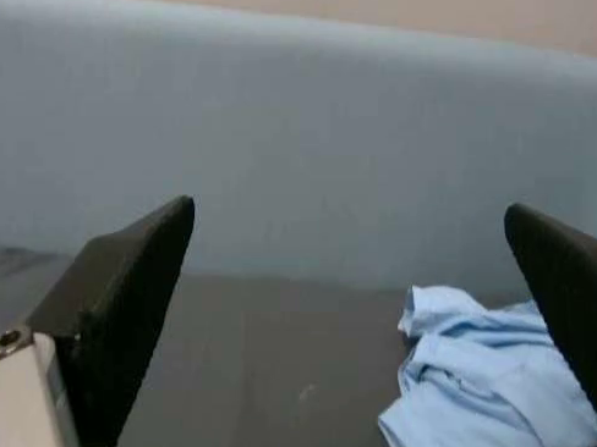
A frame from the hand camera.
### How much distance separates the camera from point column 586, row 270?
0.091 m

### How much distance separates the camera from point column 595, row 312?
0.089 m

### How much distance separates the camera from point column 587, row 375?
0.092 m

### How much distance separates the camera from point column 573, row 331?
0.096 m

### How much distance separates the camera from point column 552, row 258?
0.102 m

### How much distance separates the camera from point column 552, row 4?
0.671 m

